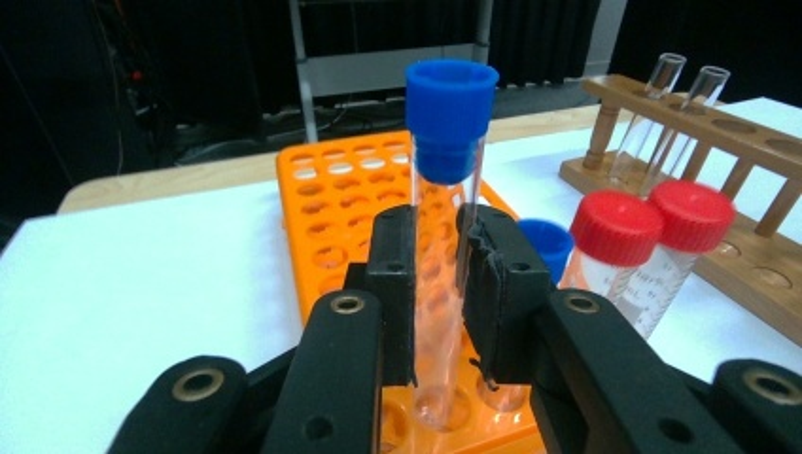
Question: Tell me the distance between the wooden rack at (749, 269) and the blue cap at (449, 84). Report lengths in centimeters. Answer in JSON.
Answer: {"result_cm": 27.6}

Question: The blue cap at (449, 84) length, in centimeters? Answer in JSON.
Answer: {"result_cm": 1.9}

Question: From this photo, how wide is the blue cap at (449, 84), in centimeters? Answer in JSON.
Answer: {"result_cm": 1.2}

